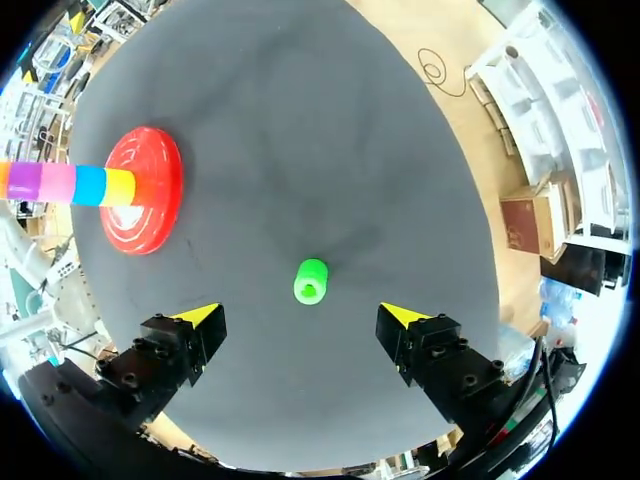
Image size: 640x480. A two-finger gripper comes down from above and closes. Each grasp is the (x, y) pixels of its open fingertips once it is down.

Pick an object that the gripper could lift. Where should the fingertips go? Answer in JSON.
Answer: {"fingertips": [[287, 270], [337, 282]]}

